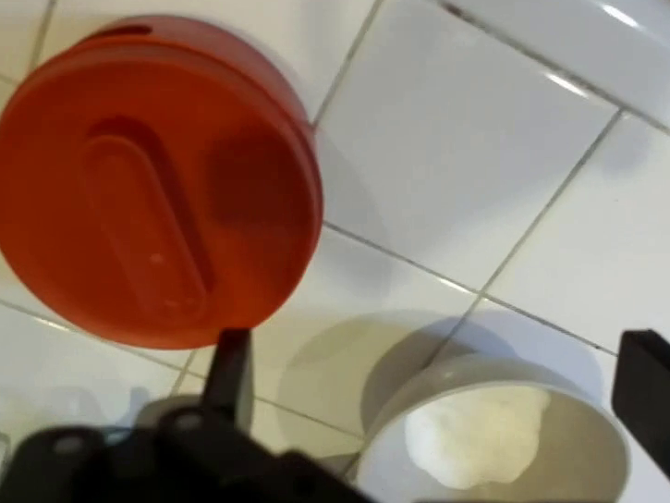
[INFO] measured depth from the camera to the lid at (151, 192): 222 mm
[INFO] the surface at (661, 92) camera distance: 283 mm
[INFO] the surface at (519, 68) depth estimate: 277 mm
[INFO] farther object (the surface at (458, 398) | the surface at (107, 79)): the surface at (458, 398)
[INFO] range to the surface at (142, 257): 234 mm
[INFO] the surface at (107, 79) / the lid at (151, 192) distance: 38 mm
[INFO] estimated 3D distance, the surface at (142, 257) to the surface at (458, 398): 189 mm
